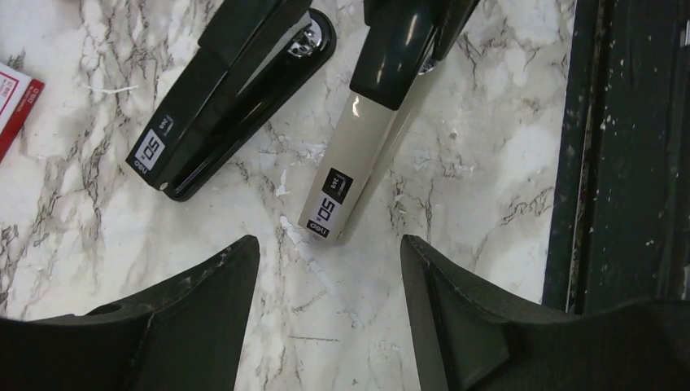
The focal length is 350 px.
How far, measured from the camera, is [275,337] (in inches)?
8.79

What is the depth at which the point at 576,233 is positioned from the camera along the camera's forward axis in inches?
8.86

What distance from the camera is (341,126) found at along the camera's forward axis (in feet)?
0.568

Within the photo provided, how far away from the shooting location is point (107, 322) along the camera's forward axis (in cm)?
5.8

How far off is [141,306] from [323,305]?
0.519 ft

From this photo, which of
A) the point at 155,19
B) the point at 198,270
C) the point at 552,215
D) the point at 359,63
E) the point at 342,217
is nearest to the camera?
the point at 198,270

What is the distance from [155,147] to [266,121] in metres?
0.071

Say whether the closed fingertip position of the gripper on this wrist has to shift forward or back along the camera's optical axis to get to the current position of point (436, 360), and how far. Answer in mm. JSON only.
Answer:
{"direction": "back", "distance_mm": 52}

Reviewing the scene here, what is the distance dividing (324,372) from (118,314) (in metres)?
0.177

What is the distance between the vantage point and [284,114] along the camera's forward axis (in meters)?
0.236

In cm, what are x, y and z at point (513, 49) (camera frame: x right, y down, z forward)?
(11.1, -10.1, 23.6)

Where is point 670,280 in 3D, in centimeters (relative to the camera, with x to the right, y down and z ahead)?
(20.2, 5.1, 21.8)

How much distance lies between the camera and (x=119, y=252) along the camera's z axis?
9.10 inches

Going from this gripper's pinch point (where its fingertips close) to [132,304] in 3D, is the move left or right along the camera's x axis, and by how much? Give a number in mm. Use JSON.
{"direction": "left", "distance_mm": 41}

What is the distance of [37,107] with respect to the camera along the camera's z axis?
0.242 metres

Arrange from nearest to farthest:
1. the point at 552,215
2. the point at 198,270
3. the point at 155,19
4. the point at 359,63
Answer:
1. the point at 198,270
2. the point at 359,63
3. the point at 552,215
4. the point at 155,19

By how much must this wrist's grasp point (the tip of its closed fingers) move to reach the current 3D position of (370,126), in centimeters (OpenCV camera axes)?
(1.8, -5.3, 1.8)

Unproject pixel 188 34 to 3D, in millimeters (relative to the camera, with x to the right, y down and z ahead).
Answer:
(-112, -115, 244)

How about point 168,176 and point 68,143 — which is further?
point 68,143

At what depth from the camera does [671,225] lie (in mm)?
222

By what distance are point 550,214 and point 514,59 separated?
106 mm

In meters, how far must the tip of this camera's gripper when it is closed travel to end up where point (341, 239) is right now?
0.079

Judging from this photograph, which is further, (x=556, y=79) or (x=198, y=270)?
(x=556, y=79)

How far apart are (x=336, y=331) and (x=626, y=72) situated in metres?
0.255

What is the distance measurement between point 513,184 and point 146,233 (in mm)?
243

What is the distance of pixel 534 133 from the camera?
0.756ft
